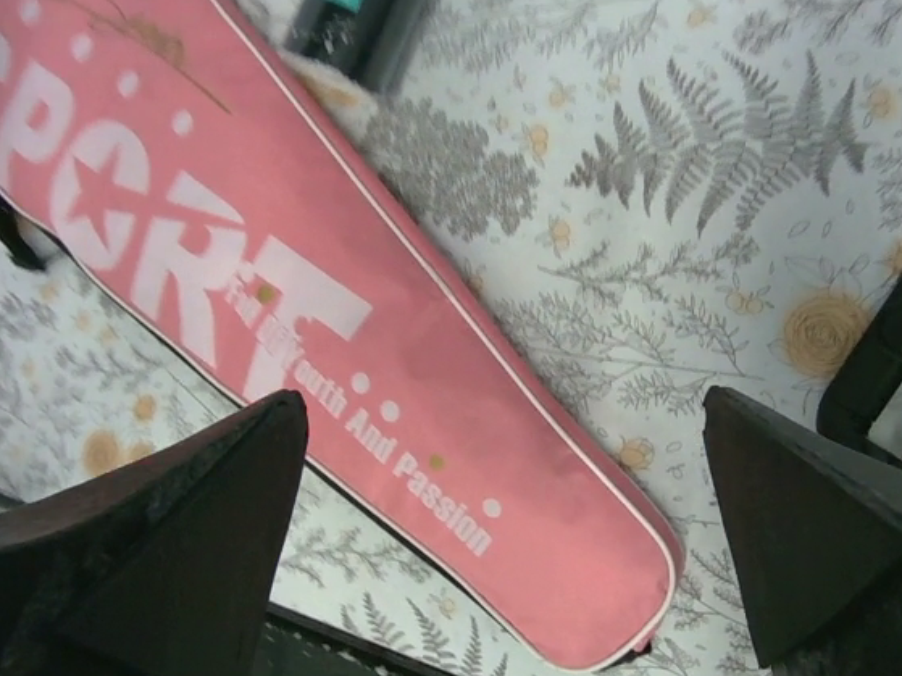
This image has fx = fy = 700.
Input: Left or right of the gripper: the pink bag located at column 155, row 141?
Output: It's left for the pink bag located at column 155, row 141.
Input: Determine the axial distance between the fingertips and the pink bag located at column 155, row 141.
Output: About 30.6 cm.
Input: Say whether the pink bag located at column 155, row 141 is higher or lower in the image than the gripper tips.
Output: In the image, the pink bag located at column 155, row 141 appears higher than the gripper tips.
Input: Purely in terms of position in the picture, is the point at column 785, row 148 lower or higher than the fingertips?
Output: In the picture, the point at column 785, row 148 appears higher than the fingertips.
